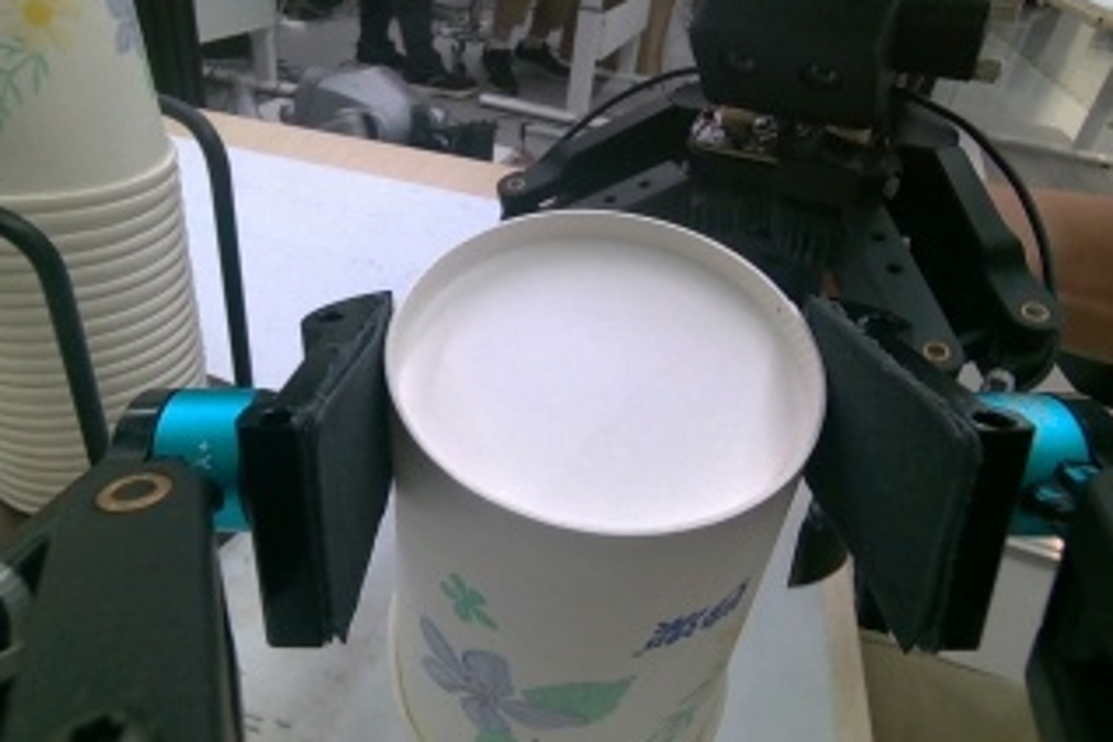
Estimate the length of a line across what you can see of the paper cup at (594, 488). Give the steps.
Actual size: about 4.6 cm
Opposite edges: (397, 488), (792, 488)
Size in the image = 792 - 397 = 395 px
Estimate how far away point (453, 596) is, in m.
0.09
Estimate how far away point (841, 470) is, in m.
0.09
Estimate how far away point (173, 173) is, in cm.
22.7
